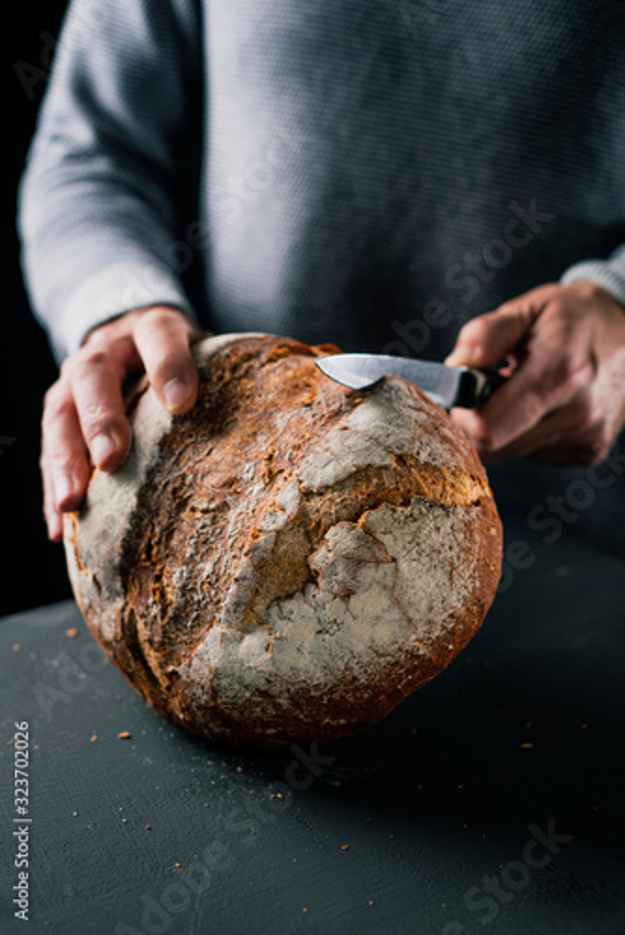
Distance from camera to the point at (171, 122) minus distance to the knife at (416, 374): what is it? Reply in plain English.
Approximately 31.6 centimeters.
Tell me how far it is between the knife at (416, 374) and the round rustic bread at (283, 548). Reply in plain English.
Looks like 15.6 centimeters.
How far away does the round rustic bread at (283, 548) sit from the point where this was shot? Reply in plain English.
Somewhere near 74.2 centimeters.
